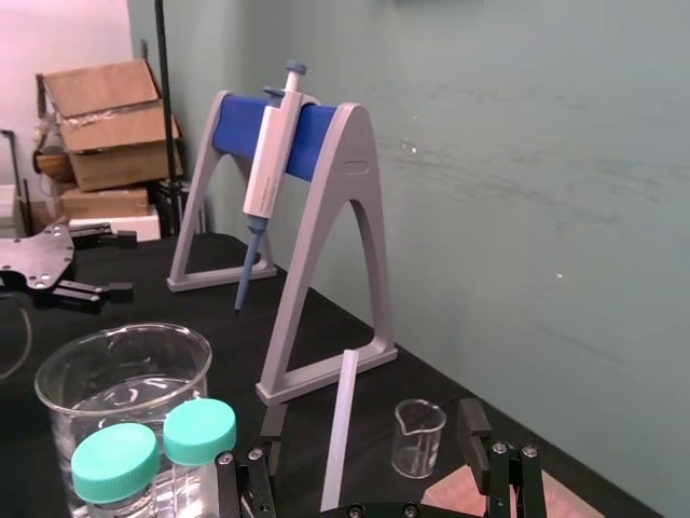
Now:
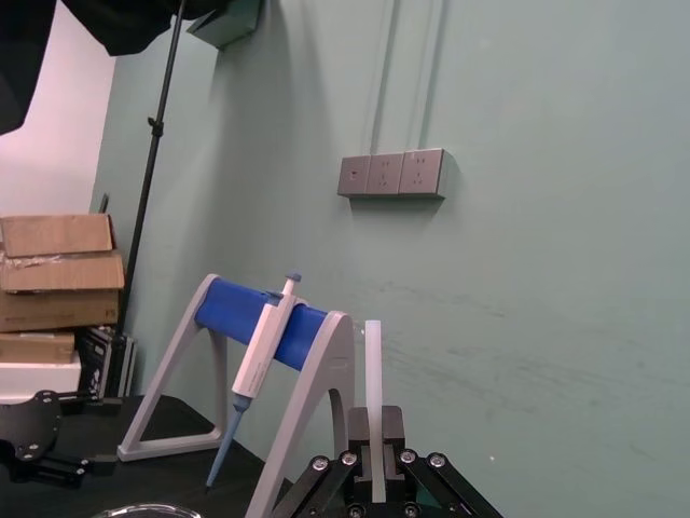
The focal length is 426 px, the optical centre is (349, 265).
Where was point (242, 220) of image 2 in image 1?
[275, 40]
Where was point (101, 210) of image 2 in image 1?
[143, 59]
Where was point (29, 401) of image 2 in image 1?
[39, 236]
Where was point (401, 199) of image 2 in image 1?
out of view
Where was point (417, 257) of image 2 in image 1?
[476, 46]
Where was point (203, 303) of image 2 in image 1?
[217, 125]
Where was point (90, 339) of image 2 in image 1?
[161, 192]
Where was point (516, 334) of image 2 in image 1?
[602, 128]
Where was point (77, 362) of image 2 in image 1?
[154, 214]
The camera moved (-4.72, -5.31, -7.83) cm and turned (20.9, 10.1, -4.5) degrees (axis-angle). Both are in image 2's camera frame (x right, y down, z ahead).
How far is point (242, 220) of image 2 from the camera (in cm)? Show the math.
Same point in image 1: (275, 40)
Lens distortion: small
With the camera's turn undone = (275, 40) rotated by (-20.9, -10.1, 4.5) degrees = (218, 201)
Shift in x = 218 − 242 = -24 px
Pixels from centre = 218 − 349 = -131 px
Depth = (focal length × move right − pixels from centre × move ahead) / shift = (426 × (-4.72) − (-131) × (-7.83)) / (-24) = (-2010.72 − 1025.73) / (-24) = -3036.45 / (-24) = 126.5 cm
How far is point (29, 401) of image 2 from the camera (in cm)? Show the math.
Same point in image 1: (39, 236)
Lens distortion: small
With the camera's turn undone = (39, 236) rotated by (-20.9, -10.1, 4.5) degrees = (-112, 371)
Shift in x = -112 − 29 = -141 px
Pixels from centre = -112 − 349 = -461 px
Depth = (focal length × move right − pixels from centre × move ahead) / shift = (426 × (-4.72) − (-461) × (-7.83)) / (-141) = (-2010.72 − 3609.63) / (-141) = -5620.35 / (-141) = 39.9 cm
